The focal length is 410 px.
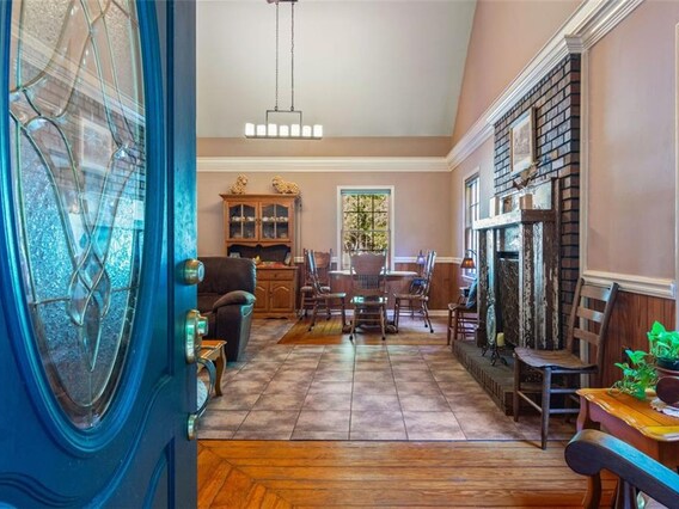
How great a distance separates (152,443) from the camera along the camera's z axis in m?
0.77

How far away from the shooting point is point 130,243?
758mm

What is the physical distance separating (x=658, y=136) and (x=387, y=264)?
5256mm

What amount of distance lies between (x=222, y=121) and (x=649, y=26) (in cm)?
648

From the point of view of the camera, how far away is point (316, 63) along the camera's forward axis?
640 centimetres

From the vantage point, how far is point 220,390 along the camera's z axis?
10.6ft

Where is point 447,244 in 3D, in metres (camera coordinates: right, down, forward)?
(1.93, -0.18, 7.18)

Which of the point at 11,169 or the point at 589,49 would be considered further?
the point at 589,49

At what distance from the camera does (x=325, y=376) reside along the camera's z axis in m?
3.66

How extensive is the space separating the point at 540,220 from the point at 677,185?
3.08 feet

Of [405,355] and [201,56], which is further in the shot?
[201,56]

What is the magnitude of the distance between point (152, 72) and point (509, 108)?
3.85 m

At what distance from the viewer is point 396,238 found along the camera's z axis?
7.23m

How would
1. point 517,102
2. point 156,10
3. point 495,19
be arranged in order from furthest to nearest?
point 495,19
point 517,102
point 156,10

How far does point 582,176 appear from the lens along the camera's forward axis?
2.71 m

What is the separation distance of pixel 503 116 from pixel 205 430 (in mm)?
3856

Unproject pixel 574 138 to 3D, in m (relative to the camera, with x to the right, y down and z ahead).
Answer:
(1.62, -0.80, 2.75)

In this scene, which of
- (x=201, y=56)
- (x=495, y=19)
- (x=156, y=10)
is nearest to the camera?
(x=156, y=10)

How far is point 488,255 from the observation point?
3778 millimetres

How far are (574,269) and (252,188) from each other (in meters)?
5.80

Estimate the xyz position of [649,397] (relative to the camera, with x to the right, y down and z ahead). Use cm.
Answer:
(132, 61, 168)

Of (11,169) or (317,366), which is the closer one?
(11,169)

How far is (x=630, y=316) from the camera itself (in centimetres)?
230
